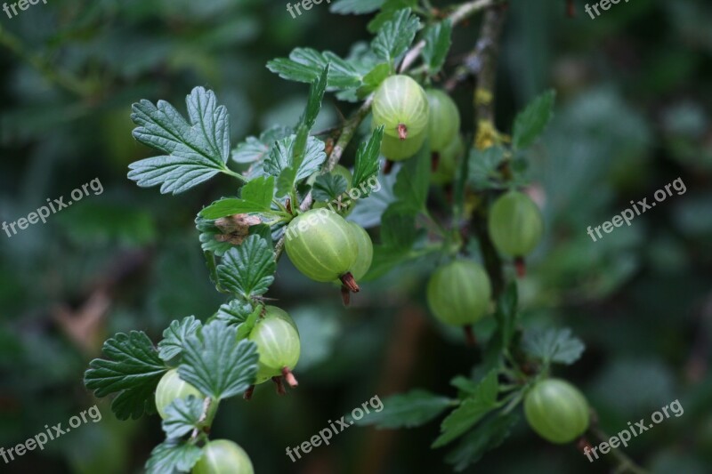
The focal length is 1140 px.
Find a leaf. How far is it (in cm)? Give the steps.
Pixel: (303, 133)
Opposite edges: (282, 195), (327, 63)
Apparent size = √((327 − 282)² + (195 − 63)²) = 139 px
Physical size ≈ 3.1 cm
Depth = focal length × physical size ÷ apparent size = 1140 × 3.1 ÷ 139 = 25.4 cm
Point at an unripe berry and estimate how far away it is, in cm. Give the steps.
Pixel: (275, 344)
Opposite edges: (274, 306), (276, 376)
Apparent size = √((276 − 274)² + (376 − 306)²) = 70 px
Physical size ≈ 1.6 cm
Depth = focal length × physical size ÷ apparent size = 1140 × 1.6 ÷ 70 = 26.1 cm
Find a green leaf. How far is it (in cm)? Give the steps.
Pixel: (182, 142)
Opposite edges: (137, 182), (223, 106)
Apparent size = √((223 − 137)² + (182 − 106)²) = 115 px
Physical size ≈ 2.8 cm
Depth = focal length × physical size ÷ apparent size = 1140 × 2.8 ÷ 115 = 27.8 cm
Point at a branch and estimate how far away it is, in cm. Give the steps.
Pixel: (488, 130)
Opposite edges: (488, 10), (493, 295)
Apparent size = √((493 − 488)² + (295 − 10)²) = 285 px
Physical size ≈ 8.9 cm
Depth = focal length × physical size ÷ apparent size = 1140 × 8.9 ÷ 285 = 35.6 cm
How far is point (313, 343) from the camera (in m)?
0.448
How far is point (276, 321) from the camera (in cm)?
25.6
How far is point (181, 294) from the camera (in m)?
0.455
